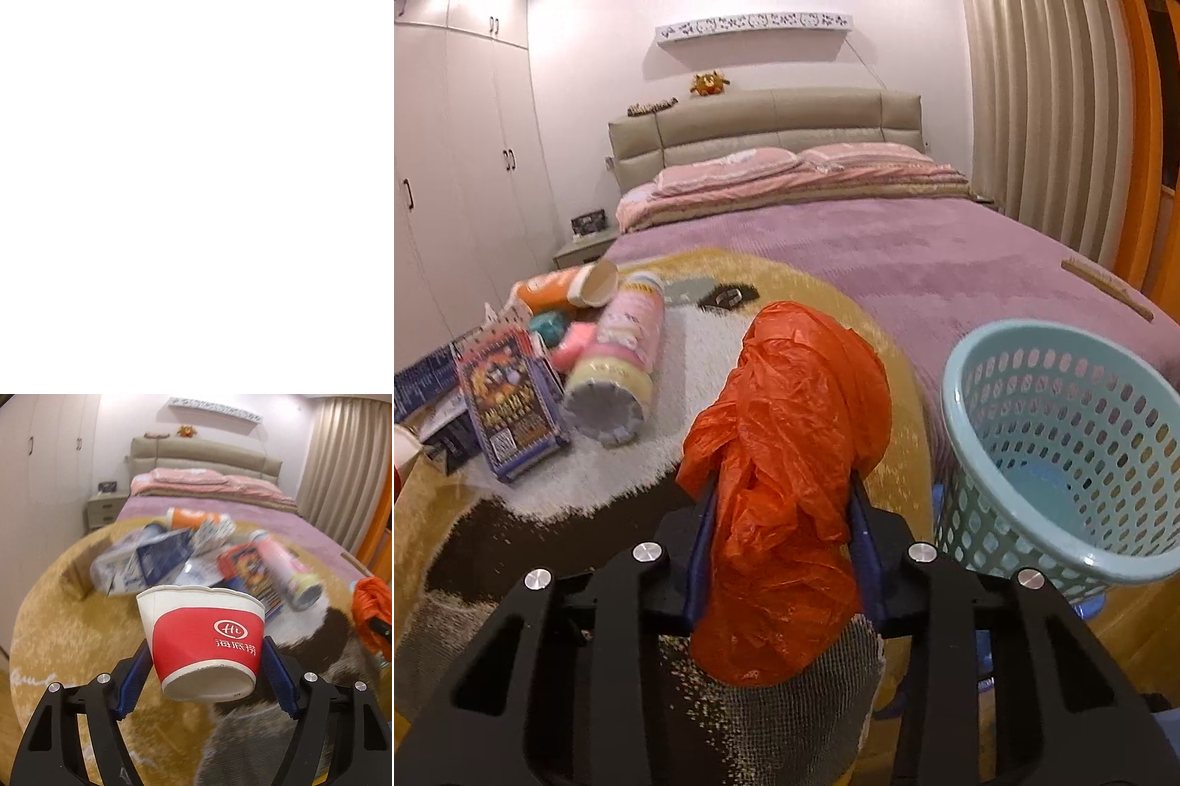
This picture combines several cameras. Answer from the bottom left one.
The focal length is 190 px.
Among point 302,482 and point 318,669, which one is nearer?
point 318,669

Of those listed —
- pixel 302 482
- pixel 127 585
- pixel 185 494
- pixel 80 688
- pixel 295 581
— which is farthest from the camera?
pixel 302 482

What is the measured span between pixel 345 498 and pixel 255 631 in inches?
95.35

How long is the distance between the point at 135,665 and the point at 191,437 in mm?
2435

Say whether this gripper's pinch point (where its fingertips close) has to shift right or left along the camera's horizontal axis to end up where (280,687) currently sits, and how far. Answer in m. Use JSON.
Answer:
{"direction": "right", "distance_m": 0.031}

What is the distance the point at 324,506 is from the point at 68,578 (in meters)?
2.60

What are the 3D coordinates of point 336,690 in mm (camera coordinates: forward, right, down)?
(55, 61, 44)

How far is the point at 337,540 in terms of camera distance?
166.9cm

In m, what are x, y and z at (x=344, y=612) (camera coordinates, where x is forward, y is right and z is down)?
(0.234, 0.245, 0.037)

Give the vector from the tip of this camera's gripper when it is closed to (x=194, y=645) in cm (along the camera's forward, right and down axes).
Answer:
(-4.3, -1.0, -1.1)

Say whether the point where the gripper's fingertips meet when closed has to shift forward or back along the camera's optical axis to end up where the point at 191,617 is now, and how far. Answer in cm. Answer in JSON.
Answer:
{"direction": "back", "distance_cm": 2.7}

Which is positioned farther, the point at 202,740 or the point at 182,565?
the point at 182,565

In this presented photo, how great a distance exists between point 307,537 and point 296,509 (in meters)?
0.83

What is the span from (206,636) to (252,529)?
15.48 inches

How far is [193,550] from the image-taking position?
234 mm

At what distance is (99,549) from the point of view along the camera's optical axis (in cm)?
21.2

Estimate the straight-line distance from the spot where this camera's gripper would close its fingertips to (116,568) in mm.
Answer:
100

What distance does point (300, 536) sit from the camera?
3.627ft

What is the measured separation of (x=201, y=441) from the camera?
1.64 meters

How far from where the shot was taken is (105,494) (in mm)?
1841

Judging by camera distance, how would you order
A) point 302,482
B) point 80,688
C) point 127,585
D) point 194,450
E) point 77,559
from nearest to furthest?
1. point 80,688
2. point 127,585
3. point 77,559
4. point 194,450
5. point 302,482

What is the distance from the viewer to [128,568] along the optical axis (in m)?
0.15

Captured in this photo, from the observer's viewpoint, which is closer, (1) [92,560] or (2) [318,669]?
(2) [318,669]

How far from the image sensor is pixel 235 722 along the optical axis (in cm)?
12.4

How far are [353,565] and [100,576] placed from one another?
1382mm

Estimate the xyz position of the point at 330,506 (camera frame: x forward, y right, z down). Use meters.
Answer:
(1.693, 1.658, -1.066)

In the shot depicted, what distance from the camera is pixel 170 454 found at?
1.65 meters
